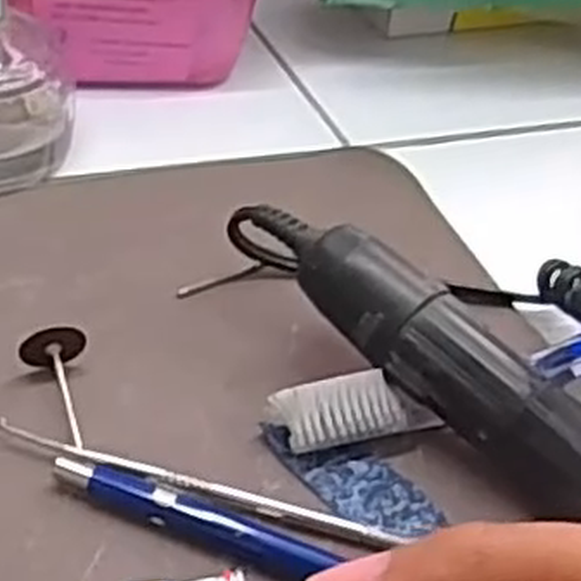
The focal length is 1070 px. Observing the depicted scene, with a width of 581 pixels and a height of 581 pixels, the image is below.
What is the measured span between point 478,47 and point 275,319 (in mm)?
251

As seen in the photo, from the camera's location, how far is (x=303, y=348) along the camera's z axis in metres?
0.33

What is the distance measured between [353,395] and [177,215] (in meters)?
0.11

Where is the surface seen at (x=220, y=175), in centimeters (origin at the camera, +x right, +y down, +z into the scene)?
(-2.6, -4.3, 40.1)

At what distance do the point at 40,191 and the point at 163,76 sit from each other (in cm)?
8.8

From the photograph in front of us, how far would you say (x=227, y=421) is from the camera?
302 millimetres

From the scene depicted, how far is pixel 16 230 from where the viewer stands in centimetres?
35.7

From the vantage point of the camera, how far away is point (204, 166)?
0.41 metres

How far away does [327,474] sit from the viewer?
0.29 metres

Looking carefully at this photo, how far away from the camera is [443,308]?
297 mm

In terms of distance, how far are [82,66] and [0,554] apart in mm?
230

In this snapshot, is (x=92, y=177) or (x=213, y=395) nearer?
(x=213, y=395)

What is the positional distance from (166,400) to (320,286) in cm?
5.5

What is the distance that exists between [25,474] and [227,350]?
0.08 m

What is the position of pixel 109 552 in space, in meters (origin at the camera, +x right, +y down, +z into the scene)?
(-0.044, 0.064, 0.261)

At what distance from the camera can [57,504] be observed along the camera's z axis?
0.888 feet

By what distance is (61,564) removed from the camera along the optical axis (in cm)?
25.8

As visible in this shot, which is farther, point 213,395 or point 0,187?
point 0,187

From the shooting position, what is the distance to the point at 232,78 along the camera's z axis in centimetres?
46.8

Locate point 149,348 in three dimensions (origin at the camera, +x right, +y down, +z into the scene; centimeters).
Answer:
(-4.2, 1.7, 32.2)
